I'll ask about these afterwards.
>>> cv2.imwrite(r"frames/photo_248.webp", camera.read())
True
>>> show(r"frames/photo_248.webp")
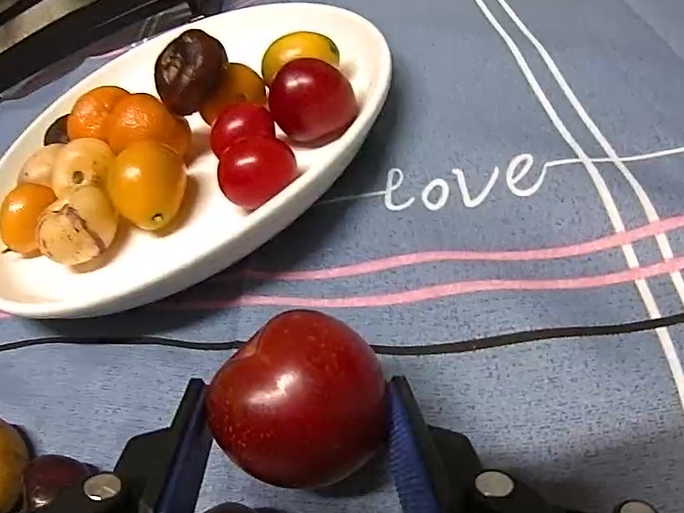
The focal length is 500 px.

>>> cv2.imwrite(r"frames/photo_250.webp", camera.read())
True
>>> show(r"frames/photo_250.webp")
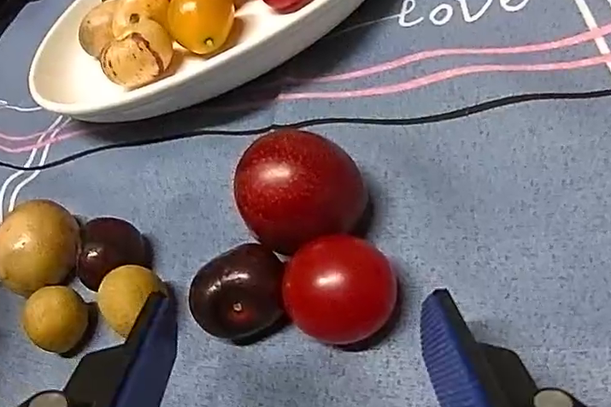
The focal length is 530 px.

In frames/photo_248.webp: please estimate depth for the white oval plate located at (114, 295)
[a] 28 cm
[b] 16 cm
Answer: [b]
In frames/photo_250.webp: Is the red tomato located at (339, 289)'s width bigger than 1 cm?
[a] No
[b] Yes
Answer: [b]
